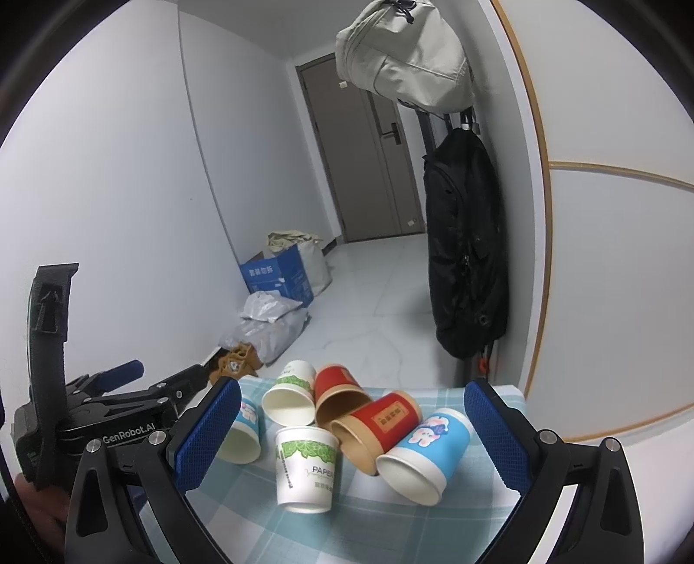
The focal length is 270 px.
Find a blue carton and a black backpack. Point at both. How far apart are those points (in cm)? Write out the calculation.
Blue carton: pixel (283, 273), depth ≈ 143.4 cm
Black backpack: pixel (466, 231), depth ≈ 40.6 cm
Difference in the image plane ≈ 58.0 cm
Depth difference = 143.4 - 40.6 = 102.8 cm
Total distance = √(difference in the image plane² + depth difference²) = √(58.0² + 102.8²) = 118.0 cm
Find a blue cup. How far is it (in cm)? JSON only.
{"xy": [239, 447], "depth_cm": 29.0}
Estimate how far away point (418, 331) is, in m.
1.170
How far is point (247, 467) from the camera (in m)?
0.276
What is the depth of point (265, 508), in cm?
22.0
